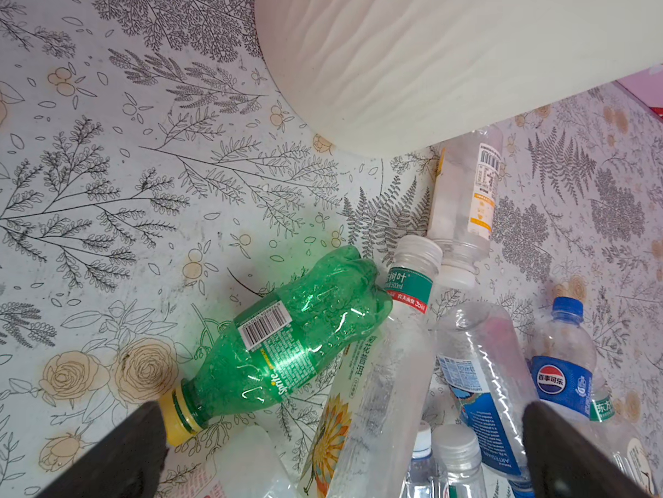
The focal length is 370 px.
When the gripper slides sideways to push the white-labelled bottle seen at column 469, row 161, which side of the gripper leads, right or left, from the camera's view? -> Right.
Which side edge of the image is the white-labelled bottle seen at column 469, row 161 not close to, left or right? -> Left.
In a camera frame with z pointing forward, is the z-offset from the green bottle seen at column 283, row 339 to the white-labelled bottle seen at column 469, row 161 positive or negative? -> Positive.
